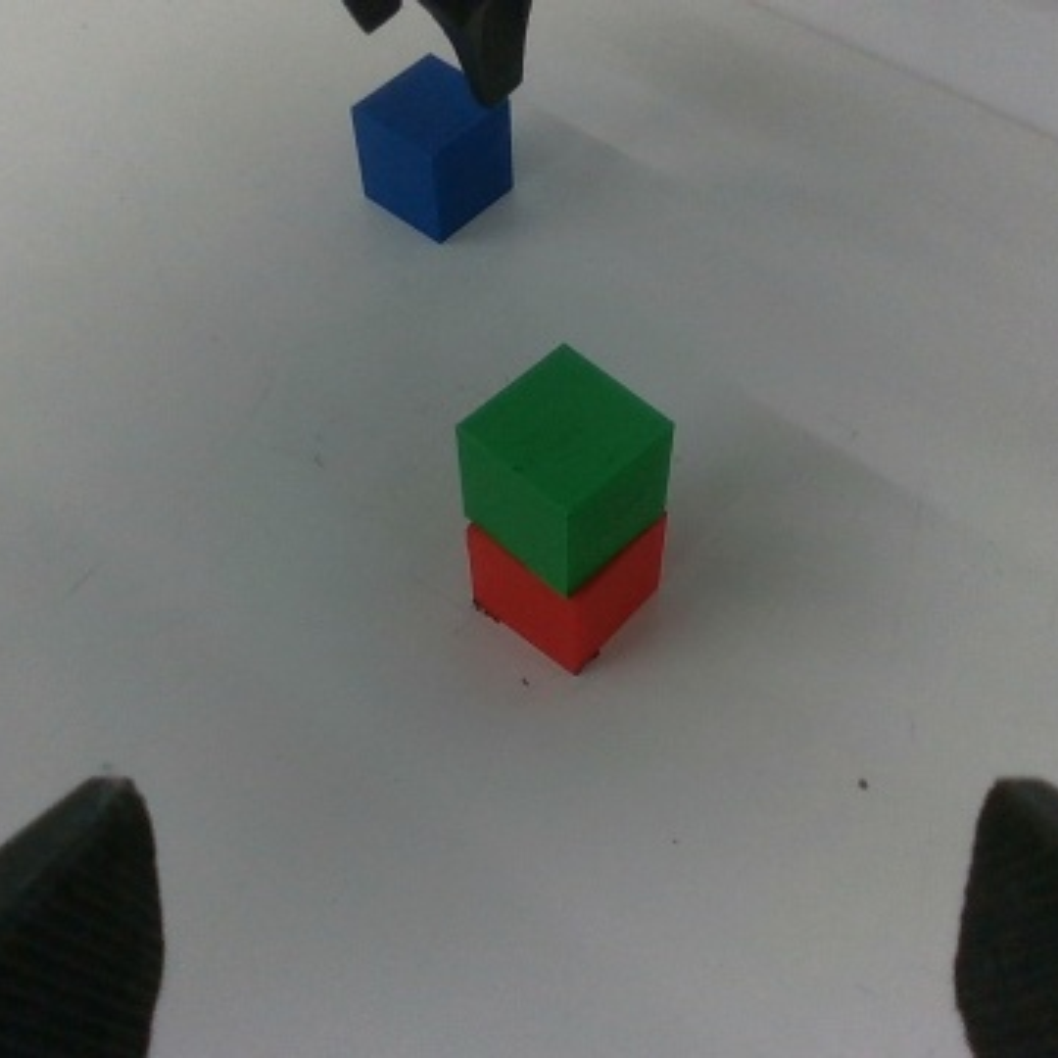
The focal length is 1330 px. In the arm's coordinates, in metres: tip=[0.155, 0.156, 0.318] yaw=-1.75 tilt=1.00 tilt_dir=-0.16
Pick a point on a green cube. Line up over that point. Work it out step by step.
Green cube: pixel (562, 442)
Spot straight below the gripper: below the picture
Gap right in the picture ≈ 0.010 m
Gap up in the picture ≈ 0.214 m
Picture right, in the arm's axes = (cos(yaw), sin(yaw)) = (cos(-1.75), sin(-1.75)) = (-0.178, -0.984)
Picture up, in the arm's axes = (-sin(yaw), cos(yaw)) = (0.984, -0.178)
Move = gap right × picture right + gap up × picture up = 0.010 × (-0.178, -0.984) + 0.214 × (0.984, -0.178) = (0.209, -0.048) m
New position = tip + move = (0.155, 0.156) + (0.209, -0.048) = (0.364, 0.108) m
Length of the move = √(0.209² + (-0.048)²) = 0.214 m
Lined up already (within 0.02 m)? 0.214 ≥ 0.02, so no
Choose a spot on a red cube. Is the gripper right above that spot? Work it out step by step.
Red cube: pixel (562, 621)
Spot straight below the gripper: below the picture
Gap right in the picture ≈ 0.011 m
Gap up in the picture ≈ 0.197 m
Picture right, in the arm's axes = (cos(yaw), sin(yaw)) = (cos(-1.75), sin(-1.75)) = (-0.178, -0.984)
Picture up, in the arm's axes = (-sin(yaw), cos(yaw)) = (0.984, -0.178)
Move = gap right × picture right + gap up × picture up = 0.011 × (-0.178, -0.984) + 0.197 × (0.984, -0.178) = (0.192, -0.046) m
New position = tip + move = (0.155, 0.156) + (0.192, -0.046) = (0.347, 0.110) m
Length of the move = √(0.192² + (-0.046)²) = 0.197 m
Lined up (within 0.02 m)? 0.197 ≥ 0.02, so no
